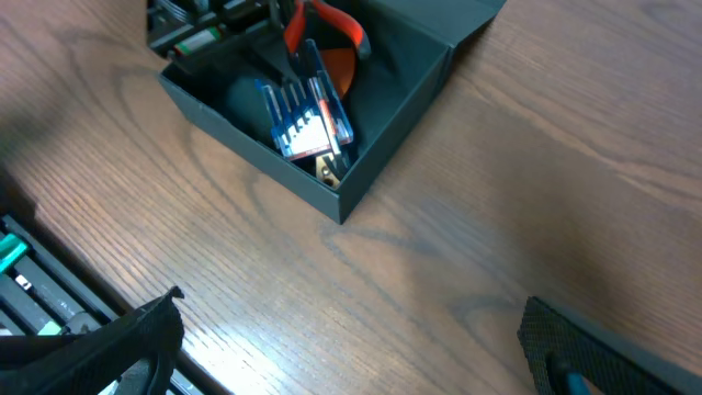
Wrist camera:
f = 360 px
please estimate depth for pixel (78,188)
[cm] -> 35.4
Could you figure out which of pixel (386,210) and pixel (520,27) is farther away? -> pixel (520,27)
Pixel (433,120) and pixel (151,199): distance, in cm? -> 30.3
